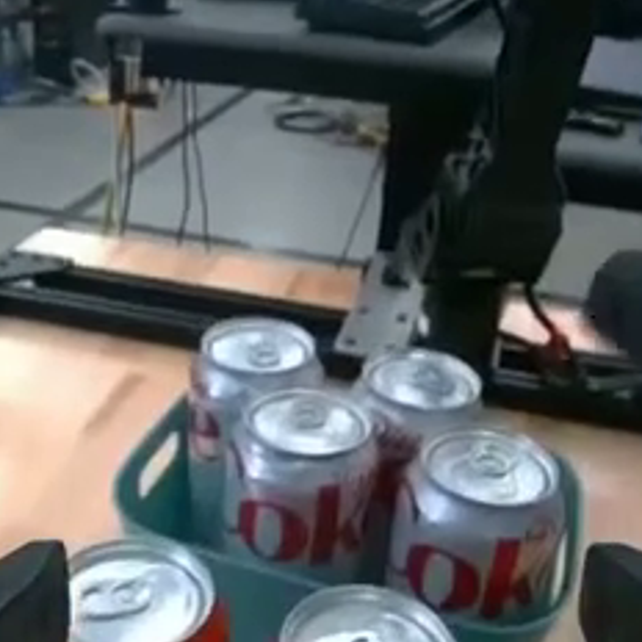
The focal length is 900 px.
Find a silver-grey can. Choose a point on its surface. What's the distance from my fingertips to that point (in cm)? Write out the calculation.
Where the fingertips would meet: at (331, 580), depth ≈ 11.0 cm
Silver-grey can: at (477, 529), depth ≈ 33.6 cm
Ahead = object depth − fingertip depth = 33.6 − 11.0 = 22.6 cm
Right of the fingertips ≈ 7.6 cm
Down from the fingertips ≈ 2.1 cm
Distance = √(ahead² + right² + down²) = √(22.6² + 7.6² + 2.1²) = 23.9 cm
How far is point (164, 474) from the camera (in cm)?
45.9
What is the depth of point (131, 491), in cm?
42.2
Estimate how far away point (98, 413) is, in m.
0.598
